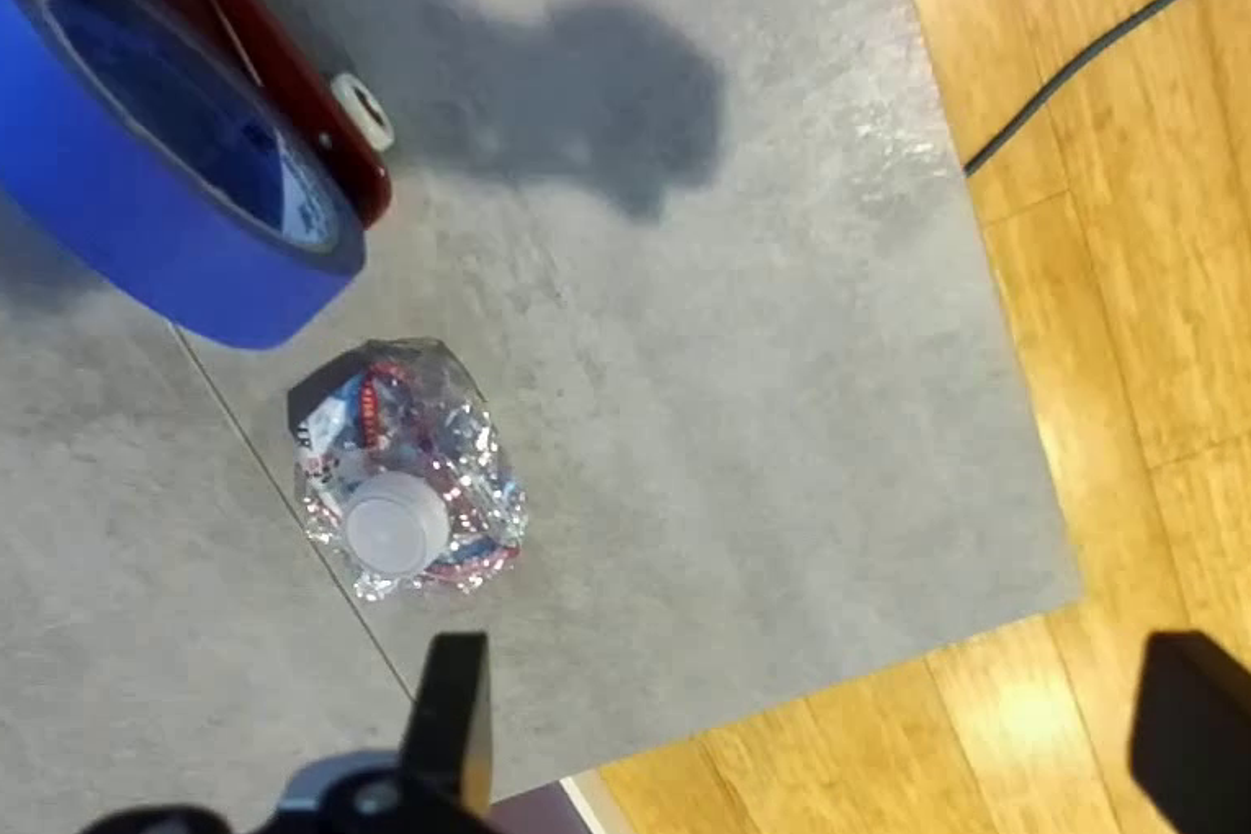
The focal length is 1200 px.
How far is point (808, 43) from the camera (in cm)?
31.4
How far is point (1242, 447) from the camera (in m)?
1.20
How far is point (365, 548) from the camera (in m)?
0.32
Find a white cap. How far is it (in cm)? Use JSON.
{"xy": [394, 517], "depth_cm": 31.9}
